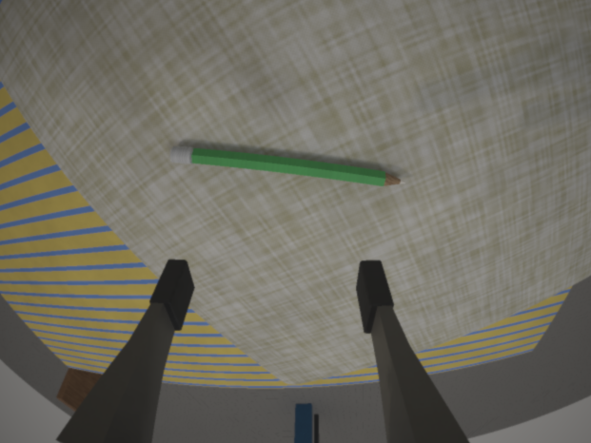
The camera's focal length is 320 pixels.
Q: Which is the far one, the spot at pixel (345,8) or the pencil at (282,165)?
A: the pencil at (282,165)
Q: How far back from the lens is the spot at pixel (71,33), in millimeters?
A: about 142 mm
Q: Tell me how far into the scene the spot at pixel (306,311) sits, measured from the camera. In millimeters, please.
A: about 274 mm
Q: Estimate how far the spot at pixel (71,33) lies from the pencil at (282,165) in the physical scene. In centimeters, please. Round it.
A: about 16 cm
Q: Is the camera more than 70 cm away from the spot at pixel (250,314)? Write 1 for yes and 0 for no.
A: 0
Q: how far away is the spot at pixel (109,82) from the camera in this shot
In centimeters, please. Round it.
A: about 16 cm
